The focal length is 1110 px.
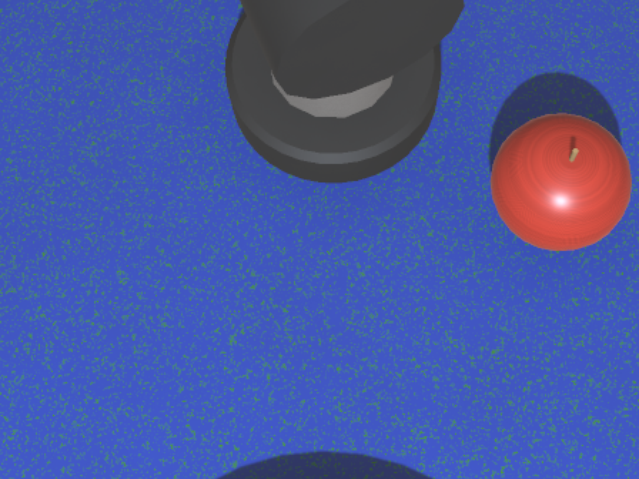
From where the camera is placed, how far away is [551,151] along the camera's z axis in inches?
20.13

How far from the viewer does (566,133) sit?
1.688 feet

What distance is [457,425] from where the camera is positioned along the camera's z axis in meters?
0.536

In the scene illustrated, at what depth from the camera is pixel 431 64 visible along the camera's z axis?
554mm

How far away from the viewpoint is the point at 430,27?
45.9cm

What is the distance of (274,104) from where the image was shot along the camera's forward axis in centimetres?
55.0

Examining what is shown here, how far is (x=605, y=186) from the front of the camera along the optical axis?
0.509 metres

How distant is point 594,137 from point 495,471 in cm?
16.2

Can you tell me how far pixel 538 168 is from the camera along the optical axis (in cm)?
51.1

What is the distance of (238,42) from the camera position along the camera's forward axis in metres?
0.561

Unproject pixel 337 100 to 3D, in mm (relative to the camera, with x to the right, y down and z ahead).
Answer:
(9, -66, 528)

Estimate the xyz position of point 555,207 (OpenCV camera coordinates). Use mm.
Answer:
(108, -15, 509)

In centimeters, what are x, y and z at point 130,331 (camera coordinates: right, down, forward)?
(-9.4, 4.5, 55.4)
